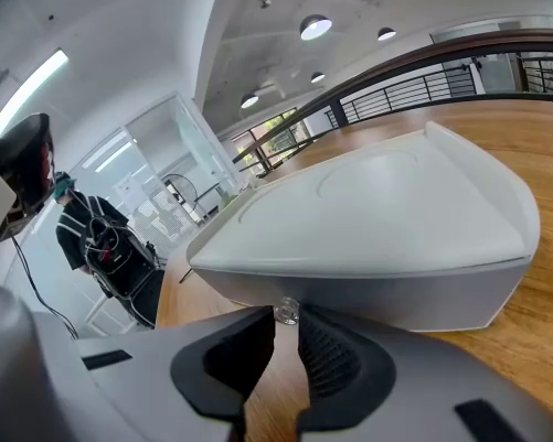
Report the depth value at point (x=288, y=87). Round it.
around 4.4 m

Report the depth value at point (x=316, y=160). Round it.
around 0.5 m

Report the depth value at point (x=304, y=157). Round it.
around 0.7 m

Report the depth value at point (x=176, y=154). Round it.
around 3.2 m

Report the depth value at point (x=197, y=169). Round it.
around 3.5 m

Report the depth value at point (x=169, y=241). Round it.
around 2.6 m

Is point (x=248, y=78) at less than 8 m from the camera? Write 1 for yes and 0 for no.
1

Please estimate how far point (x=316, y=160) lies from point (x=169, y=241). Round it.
around 2.9 m

